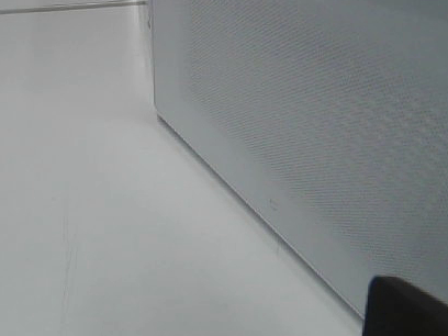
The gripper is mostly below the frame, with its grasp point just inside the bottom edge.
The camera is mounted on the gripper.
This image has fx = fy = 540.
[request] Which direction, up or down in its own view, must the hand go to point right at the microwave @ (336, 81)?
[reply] up
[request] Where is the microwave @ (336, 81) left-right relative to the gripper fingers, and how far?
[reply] right by 4.1 inches
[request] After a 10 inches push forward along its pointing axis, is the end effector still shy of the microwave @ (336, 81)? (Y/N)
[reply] N
